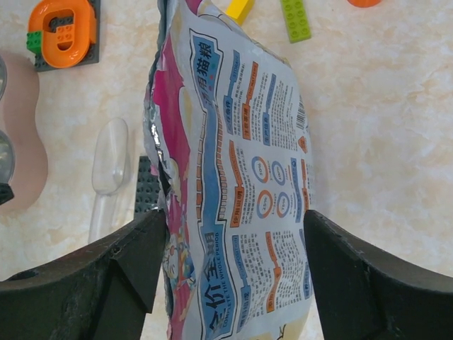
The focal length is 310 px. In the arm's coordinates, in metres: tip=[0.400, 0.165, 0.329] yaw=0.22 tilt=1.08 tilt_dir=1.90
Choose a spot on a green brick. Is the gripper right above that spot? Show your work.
Green brick: at (291, 15)
Going straight down, the gripper lands at: (260, 222)
Offset right in the picture ≈ 0.032 m
Offset up in the picture ≈ 0.328 m
Picture right, in the arm's axes = (cos(yaw), sin(yaw)) = (cos(0.22), sin(0.22)) = (0.976, 0.218)
Picture up, in the arm's axes = (-sin(yaw), cos(yaw)) = (-0.218, 0.976)
Move = offset right × picture right + offset up × picture up = 0.032 × (0.976, 0.218) + 0.328 × (-0.218, 0.976) = (-0.040, 0.327) m
Target = tip + move = (0.400, 0.165) + (-0.040, 0.327) = (0.360, 0.492) m
Distance to move = √((-0.040)² + 0.327²) = 0.329 m
Lined up (within 0.02 m)? 0.329 ≥ 0.02, so no
